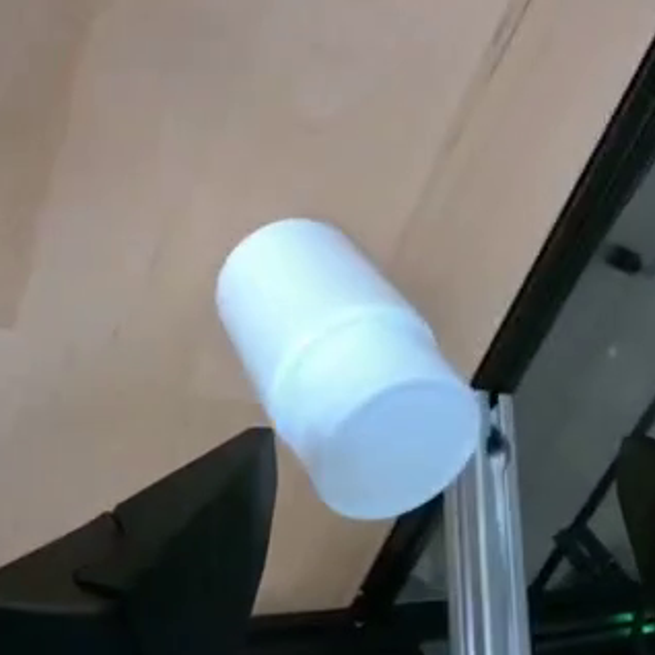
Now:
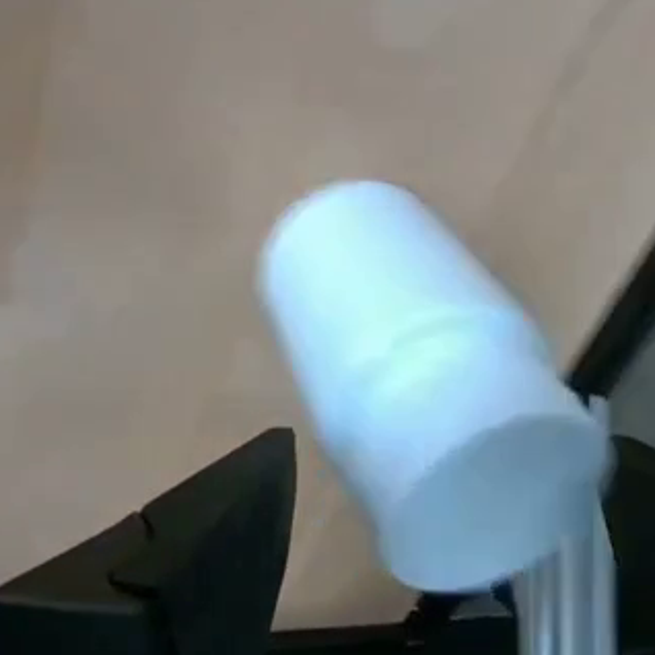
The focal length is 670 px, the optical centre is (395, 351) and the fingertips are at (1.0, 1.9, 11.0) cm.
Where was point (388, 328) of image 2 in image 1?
[314, 325]
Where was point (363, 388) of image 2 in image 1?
[295, 370]
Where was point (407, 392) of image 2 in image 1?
[326, 370]
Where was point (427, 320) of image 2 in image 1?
[342, 317]
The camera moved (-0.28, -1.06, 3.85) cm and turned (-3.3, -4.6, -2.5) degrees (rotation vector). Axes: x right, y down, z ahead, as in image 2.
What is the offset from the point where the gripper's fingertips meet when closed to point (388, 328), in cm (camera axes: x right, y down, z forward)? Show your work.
Same point in image 1: (314, 325)
Lens distortion: small
With the camera's turn undone = (314, 325) rotated by (3.3, 4.6, 2.5) degrees = (370, 284)
Disparity in y = 284 - 328 = -44 px
Pixels from centre = 284 - 351 = -67 px
Depth = (focal length × move down - pixels from centre × move ahead) / disparity = (670 × (-1.06) - (-67) × 3.85) / (-44) = (-710.2 - (-257.95)) / (-44) = -452.25 / (-44) = 10.3 cm
Right of the camera = (x - centre x) × depth / focal length = (388 - 395) × 10.3 / 670 = -0.1 cm
Down from the camera = (y - centre y) × depth / focal length = (328 - 351) × 10.3 / 670 = -0.4 cm
Offset = (right, down, depth) - fingertips = (-0.1, -0.4, 10.3) - (1.0, 1.9, 11.0) = (-1.1, -2.3, -0.7) cm
Between the fingers? no
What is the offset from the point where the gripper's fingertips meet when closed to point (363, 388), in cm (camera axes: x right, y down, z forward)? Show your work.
Same point in image 1: (295, 370)
Lens distortion: small
With the camera's turn undone = (295, 370) rotated by (3.3, 4.6, 2.5) degrees = (350, 328)
Disparity in y = 328 - 388 = -60 px
Pixels from centre = 328 - 351 = -23 px
Depth = (focal length × move down - pixels from centre × move ahead) / disparity = (670 × (-1.06) - (-23) × 3.85) / (-60) = (-710.2 - (-88.55)) / (-60) = -621.65 / (-60) = 10.4 cm
Right of the camera = (x - centre x) × depth / focal length = (363 - 395) × 10.4 / 670 = -0.5 cm
Down from the camera = (y - centre y) × depth / focal length = (388 - 351) × 10.4 / 670 = 0.6 cm
Offset = (right, down, depth) - fingertips = (-0.5, 0.6, 10.4) - (1.0, 1.9, 11.0) = (-1.5, -1.3, -0.6) cm
Between the fingers? maybe
